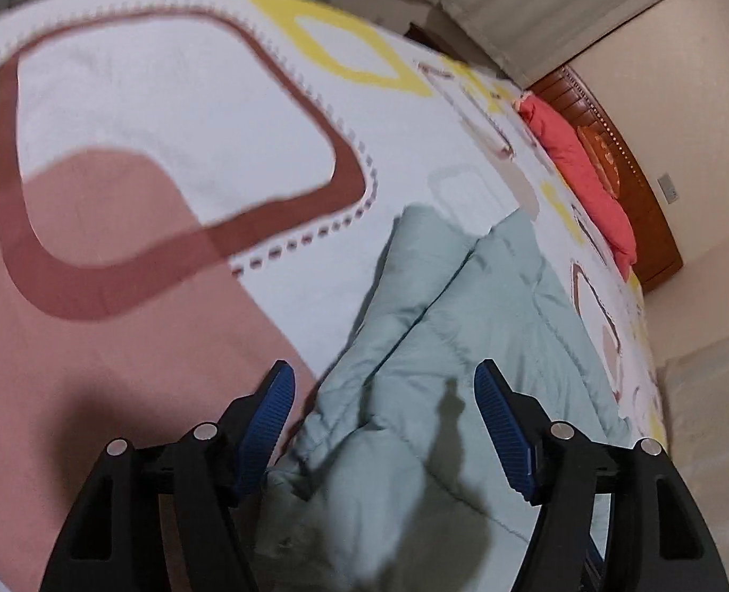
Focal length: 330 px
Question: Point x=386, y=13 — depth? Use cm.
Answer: 149.8 centimetres

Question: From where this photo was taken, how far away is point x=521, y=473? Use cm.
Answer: 6.9 centimetres

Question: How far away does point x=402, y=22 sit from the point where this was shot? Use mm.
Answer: 1493 millimetres

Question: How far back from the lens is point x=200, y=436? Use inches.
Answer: 2.8 inches

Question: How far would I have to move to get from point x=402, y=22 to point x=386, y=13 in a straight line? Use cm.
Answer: 14.0 centimetres

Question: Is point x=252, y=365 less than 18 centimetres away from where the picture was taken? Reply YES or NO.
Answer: YES

